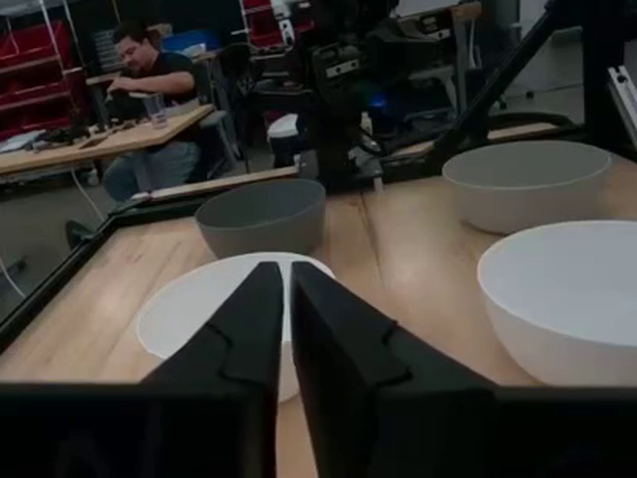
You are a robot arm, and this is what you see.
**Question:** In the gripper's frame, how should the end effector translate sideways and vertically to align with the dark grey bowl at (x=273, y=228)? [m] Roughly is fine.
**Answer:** Right by 0.01 metres and down by 0.15 metres.

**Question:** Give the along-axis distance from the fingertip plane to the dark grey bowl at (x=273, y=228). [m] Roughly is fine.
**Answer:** 0.39 metres.

